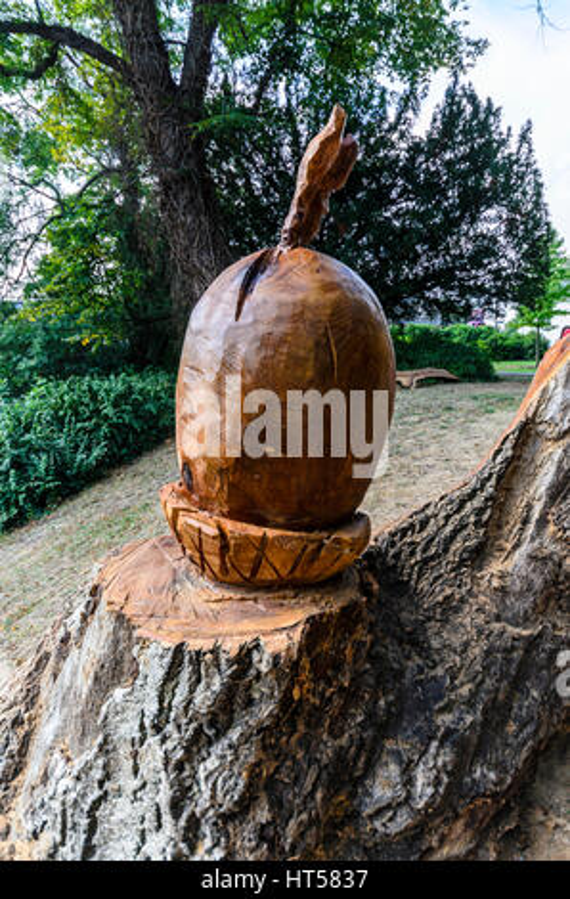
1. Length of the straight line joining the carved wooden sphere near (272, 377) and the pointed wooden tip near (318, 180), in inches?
12.3
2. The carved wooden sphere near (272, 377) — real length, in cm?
72.6
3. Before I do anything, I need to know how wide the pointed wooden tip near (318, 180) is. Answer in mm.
66
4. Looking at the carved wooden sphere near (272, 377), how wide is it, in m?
0.323
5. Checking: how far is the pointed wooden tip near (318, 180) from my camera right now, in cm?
100.6
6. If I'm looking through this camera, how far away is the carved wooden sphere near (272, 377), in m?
0.971
